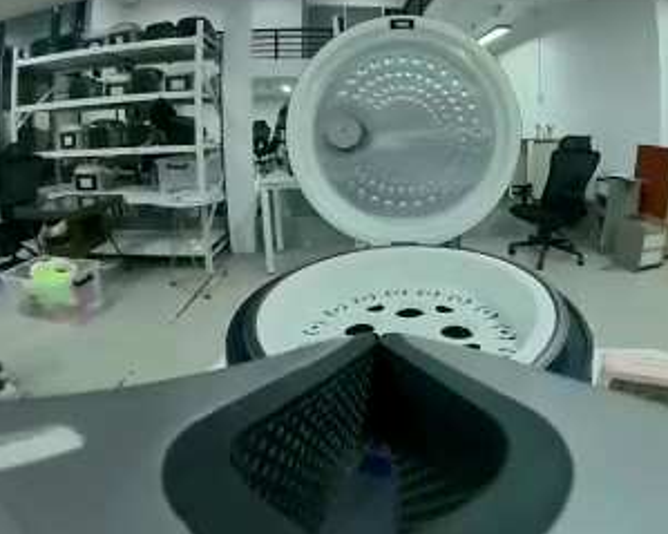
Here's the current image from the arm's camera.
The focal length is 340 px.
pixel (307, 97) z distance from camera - 0.35 m.
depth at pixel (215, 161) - 3.00 m.
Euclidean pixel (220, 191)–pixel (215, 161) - 0.48 m.
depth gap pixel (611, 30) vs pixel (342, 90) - 1.72 m.
